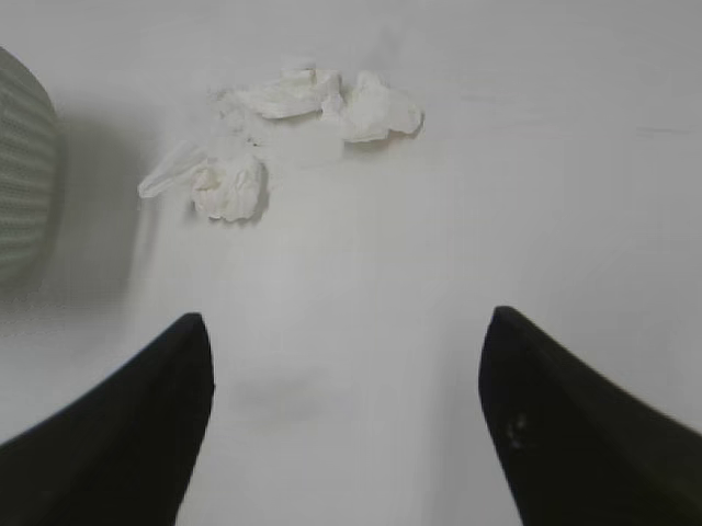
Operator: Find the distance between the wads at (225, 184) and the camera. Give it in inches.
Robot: About 13.3 in
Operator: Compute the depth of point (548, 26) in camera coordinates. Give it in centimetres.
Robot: About 34.8 cm
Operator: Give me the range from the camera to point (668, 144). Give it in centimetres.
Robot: About 32.5 cm
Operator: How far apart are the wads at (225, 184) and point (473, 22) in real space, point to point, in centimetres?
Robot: About 19.3 cm
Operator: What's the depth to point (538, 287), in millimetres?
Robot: About 322 mm
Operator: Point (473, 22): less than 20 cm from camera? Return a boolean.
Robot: False
